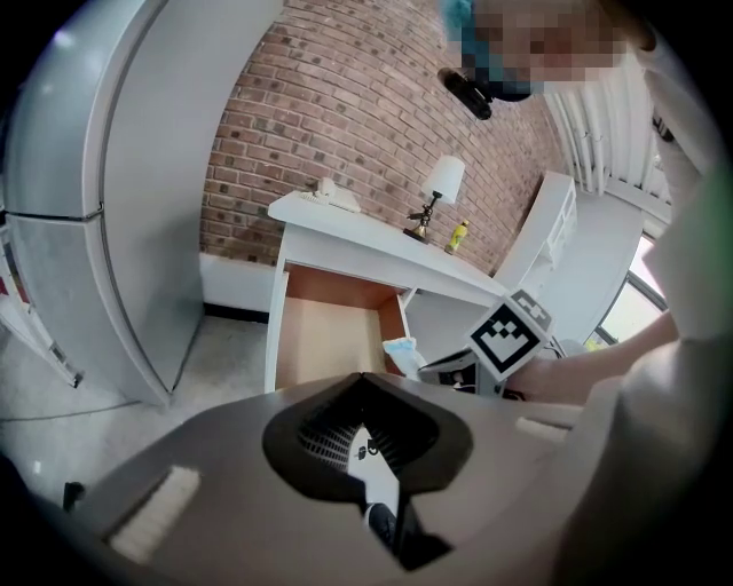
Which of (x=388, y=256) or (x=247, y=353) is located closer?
(x=388, y=256)

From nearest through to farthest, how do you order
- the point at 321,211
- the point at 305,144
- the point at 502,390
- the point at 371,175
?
the point at 502,390 < the point at 321,211 < the point at 305,144 < the point at 371,175

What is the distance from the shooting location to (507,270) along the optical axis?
1341 mm

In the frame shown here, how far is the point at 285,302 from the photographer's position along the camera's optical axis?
0.390 meters

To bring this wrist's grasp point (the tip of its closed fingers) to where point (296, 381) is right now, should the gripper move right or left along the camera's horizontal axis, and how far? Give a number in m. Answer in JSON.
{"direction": "left", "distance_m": 0.147}

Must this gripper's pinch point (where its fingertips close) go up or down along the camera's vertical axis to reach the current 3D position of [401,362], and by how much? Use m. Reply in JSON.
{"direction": "down", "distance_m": 0.068}

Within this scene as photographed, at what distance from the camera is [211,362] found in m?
0.605

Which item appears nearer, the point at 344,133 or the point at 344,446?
the point at 344,446

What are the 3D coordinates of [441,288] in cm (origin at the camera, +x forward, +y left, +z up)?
(46.4, -21.8, 0.6)

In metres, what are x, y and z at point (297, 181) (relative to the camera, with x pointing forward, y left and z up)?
(0.640, 0.287, 0.472)

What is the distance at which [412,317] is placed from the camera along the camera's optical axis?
1134 mm

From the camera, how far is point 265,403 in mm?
66

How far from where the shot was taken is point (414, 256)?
0.297 meters

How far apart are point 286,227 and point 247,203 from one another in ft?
1.939

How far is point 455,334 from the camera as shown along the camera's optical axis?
83.0 cm

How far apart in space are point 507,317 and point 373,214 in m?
0.824

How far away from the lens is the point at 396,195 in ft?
2.681

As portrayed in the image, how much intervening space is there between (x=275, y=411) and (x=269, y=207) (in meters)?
0.227

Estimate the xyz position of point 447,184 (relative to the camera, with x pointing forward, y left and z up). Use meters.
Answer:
(0.583, -0.328, 0.422)

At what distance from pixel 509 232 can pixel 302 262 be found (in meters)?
1.834

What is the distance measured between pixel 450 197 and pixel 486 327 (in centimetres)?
65.8

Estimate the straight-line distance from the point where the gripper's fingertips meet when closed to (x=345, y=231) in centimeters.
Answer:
19.3

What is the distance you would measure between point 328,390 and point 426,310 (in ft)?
3.395

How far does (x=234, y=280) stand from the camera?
0.755 metres

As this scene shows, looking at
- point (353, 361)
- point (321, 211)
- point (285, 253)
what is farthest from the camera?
point (353, 361)

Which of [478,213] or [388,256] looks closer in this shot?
[388,256]

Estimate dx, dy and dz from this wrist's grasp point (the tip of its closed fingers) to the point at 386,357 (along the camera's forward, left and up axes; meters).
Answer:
(0.331, -0.051, -0.124)
